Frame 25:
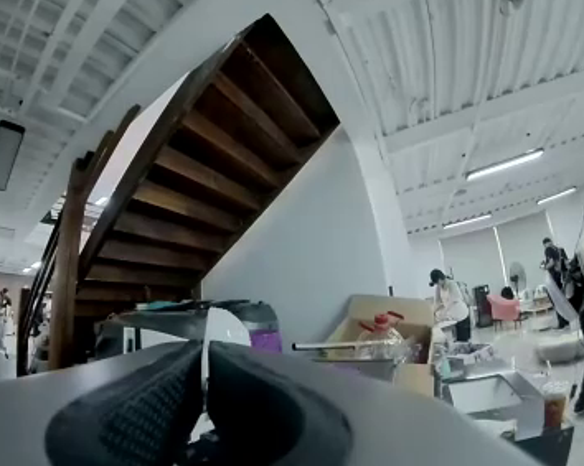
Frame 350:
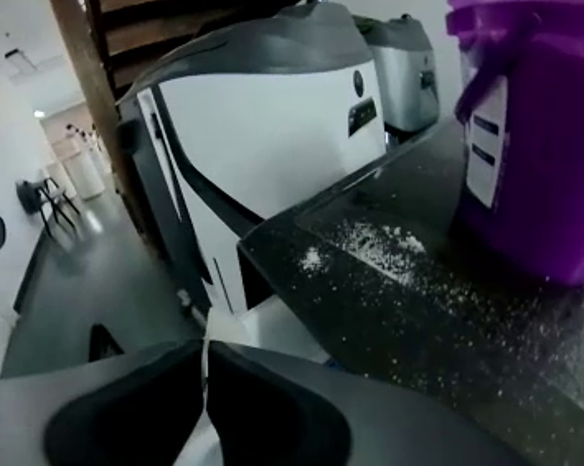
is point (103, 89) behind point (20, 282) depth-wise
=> No
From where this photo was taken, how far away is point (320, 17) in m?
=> 0.36 m
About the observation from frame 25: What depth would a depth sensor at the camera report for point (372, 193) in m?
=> 2.10 m
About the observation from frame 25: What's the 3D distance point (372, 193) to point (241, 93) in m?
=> 1.29 m
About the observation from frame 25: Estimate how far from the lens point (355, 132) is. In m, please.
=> 2.07 m
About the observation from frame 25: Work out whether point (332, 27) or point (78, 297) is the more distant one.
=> Point (78, 297)
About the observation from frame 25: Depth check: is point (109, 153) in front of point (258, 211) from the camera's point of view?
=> Yes
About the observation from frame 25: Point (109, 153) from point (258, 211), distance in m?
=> 1.34 m
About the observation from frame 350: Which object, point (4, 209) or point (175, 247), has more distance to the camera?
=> Point (4, 209)
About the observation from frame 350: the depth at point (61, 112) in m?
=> 2.92 m
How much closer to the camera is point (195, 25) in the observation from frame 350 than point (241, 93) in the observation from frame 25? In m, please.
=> 0.33 m
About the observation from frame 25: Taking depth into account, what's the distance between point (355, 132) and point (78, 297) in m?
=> 2.67 m
